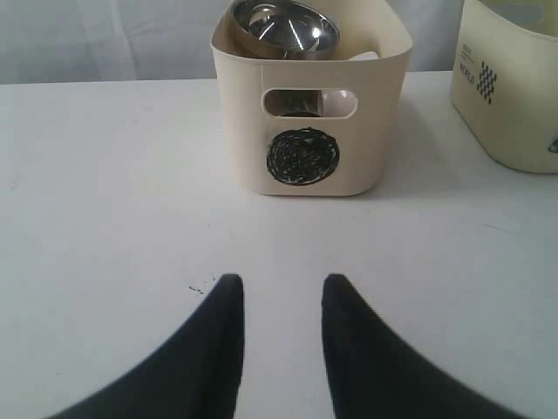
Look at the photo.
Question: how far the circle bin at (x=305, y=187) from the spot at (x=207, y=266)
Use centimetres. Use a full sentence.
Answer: The spot at (x=207, y=266) lies at a distance from the circle bin at (x=305, y=187) of about 11.9 centimetres.

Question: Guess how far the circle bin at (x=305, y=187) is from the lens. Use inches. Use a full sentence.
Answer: The distance from the camera to the circle bin at (x=305, y=187) is 15.9 inches.

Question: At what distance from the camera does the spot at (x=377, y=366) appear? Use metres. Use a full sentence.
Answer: Relative to the camera, the spot at (x=377, y=366) sits at a depth of 0.074 metres.

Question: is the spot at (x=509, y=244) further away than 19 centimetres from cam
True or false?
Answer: true

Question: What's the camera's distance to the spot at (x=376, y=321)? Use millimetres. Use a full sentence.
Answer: Along the camera's viewing axis, the spot at (x=376, y=321) is 89 millimetres out.

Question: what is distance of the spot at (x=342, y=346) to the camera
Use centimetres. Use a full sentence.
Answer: From where the picture was taken, the spot at (x=342, y=346) is about 9.0 centimetres away.

